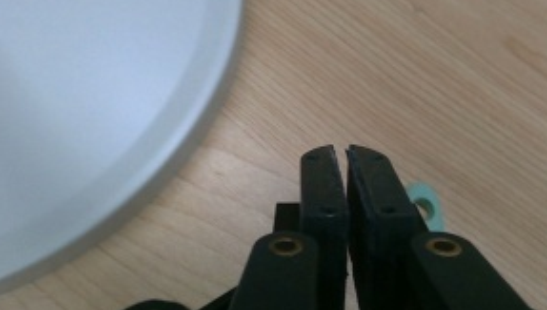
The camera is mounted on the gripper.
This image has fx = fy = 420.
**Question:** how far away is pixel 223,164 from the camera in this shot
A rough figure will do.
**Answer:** Approximately 14 cm.

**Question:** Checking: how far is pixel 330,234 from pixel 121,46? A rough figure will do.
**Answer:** Approximately 10 cm.

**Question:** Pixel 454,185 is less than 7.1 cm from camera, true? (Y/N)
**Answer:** N

